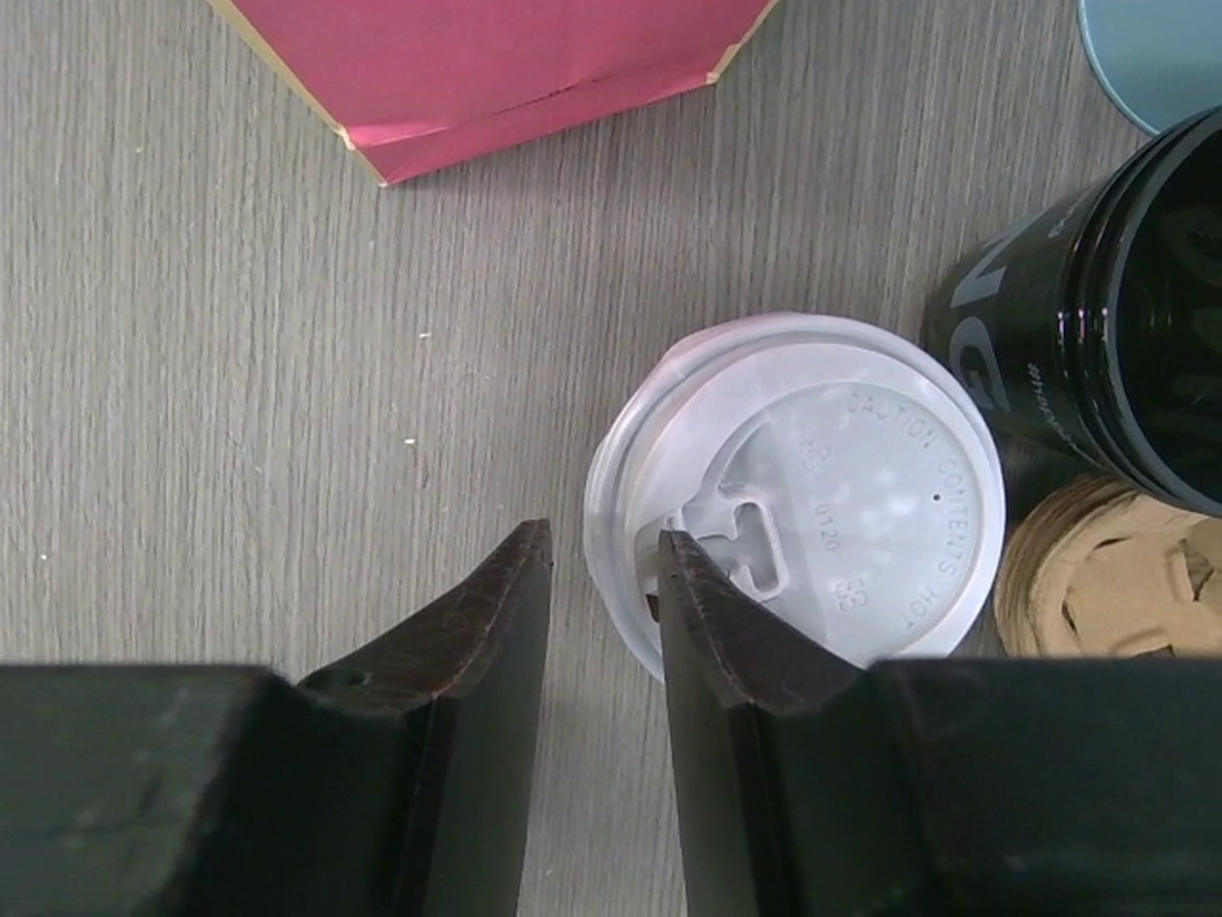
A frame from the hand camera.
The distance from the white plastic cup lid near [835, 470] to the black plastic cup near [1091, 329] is 0.06 metres.
